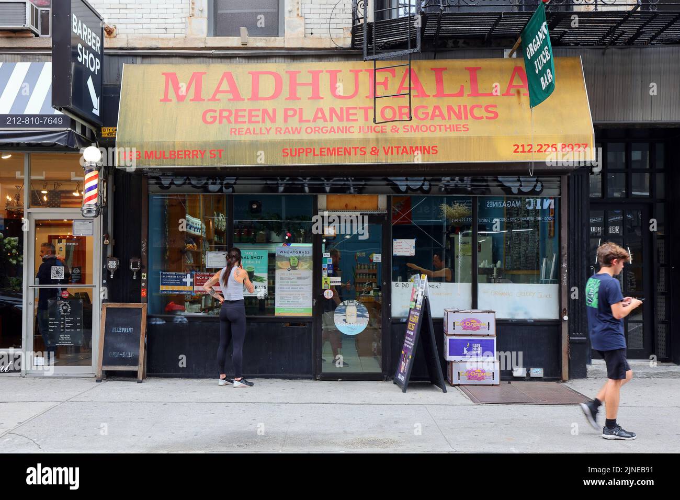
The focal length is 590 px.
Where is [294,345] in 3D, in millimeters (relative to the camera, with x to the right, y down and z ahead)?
(-672, 1402, 8672)

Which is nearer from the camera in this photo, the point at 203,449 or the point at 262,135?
the point at 203,449

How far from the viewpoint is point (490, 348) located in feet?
27.2

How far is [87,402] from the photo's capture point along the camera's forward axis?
7.39 meters

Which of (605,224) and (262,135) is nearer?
(262,135)

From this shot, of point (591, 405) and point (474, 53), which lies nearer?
point (591, 405)

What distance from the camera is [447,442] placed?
19.1ft

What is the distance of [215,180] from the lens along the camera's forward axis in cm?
861

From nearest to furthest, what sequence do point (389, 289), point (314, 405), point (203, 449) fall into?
point (203, 449), point (314, 405), point (389, 289)

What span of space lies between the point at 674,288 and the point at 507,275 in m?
2.90

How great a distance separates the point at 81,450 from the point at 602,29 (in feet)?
26.1

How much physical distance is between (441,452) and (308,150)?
4.23 meters

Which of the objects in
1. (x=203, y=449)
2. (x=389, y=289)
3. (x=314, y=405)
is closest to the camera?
(x=203, y=449)

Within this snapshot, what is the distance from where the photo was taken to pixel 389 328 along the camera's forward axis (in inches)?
340

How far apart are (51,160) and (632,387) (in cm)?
915

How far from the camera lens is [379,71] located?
27.2ft

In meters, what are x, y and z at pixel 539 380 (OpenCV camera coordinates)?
(2.90, 1.90, 8.58)

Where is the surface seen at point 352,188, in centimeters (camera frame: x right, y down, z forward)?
(18, -90, 857)

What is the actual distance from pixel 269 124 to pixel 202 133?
3.00ft

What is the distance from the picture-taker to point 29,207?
897 cm

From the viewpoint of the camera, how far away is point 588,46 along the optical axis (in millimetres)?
8367

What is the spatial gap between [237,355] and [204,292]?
1188mm

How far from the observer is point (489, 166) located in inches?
325
